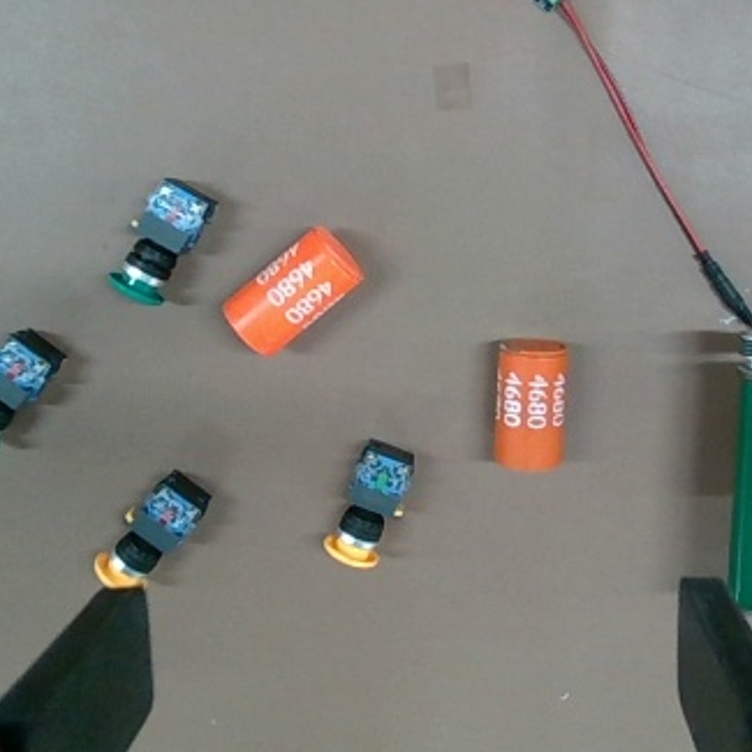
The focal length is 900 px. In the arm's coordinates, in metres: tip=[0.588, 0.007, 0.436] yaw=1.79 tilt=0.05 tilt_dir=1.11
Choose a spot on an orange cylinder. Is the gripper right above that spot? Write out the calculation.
Orange cylinder: pixel (313, 274)
Spot straight below the gripper: (437, 276)
Gap right in the picture ≈ -0.077 m
Gap up in the picture ≈ 0.010 m
Picture right, in the arm's axes = (cos(yaw), sin(yaw)) = (cos(1.79), sin(1.79)) = (-0.217, 0.976)
Picture up, in the arm's axes = (-sin(yaw), cos(yaw)) = (-0.976, -0.217)
Move = gap right × picture right + gap up × picture up = -0.077 × (-0.217, 0.976) + 0.010 × (-0.976, -0.217) = (0.007, -0.077) m
Goal = tip + move = (0.588, 0.007) + (0.007, -0.077) = (0.595, -0.070) m
Distance to move = √(0.007² + (-0.077)²) = 0.077 m
Lined up (within 0.02 m)? 0.077 ≥ 0.02, so no
